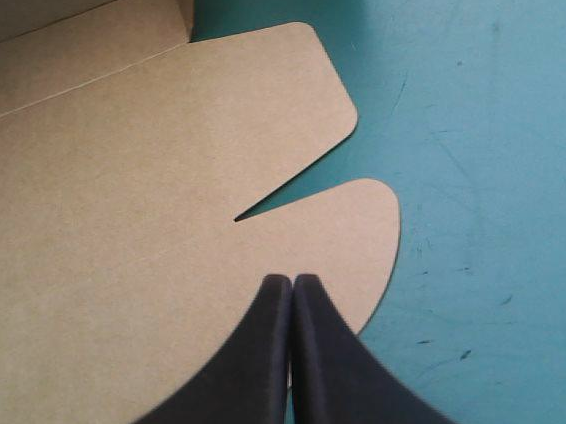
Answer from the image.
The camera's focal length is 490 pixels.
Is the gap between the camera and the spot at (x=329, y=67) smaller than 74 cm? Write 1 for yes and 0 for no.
1

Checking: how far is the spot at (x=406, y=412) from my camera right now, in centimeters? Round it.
7 cm.

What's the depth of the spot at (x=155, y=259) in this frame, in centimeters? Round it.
29 cm.

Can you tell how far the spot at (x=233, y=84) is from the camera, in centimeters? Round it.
35 cm.

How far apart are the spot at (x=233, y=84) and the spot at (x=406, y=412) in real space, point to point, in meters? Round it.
0.31 m.

